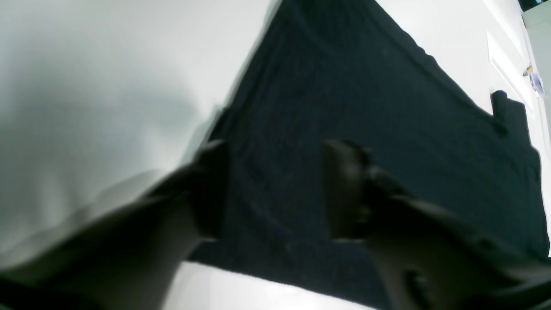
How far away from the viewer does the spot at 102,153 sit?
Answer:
13.7 cm
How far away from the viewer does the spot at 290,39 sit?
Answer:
22.4 cm
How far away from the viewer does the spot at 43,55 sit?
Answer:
13.3 cm
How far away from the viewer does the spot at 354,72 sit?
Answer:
25.5 cm
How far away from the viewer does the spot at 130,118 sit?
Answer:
14.7 cm
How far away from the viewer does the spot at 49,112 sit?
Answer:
13.0 cm
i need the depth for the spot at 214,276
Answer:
14.7 cm
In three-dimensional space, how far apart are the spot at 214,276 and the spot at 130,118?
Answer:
11.3 cm
